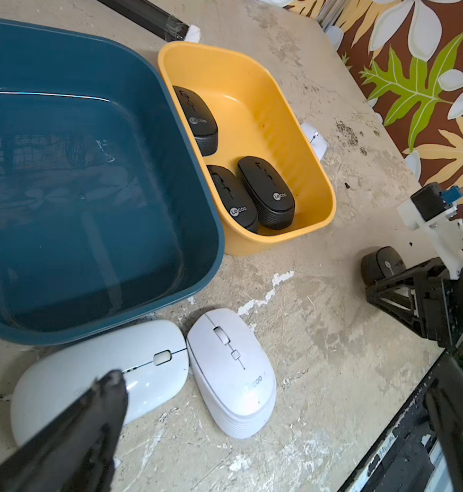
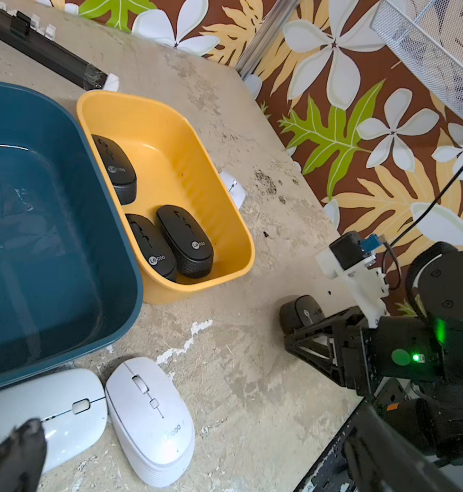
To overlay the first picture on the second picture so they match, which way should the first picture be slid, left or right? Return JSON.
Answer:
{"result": "left"}
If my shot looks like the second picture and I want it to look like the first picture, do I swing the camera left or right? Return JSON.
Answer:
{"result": "left"}
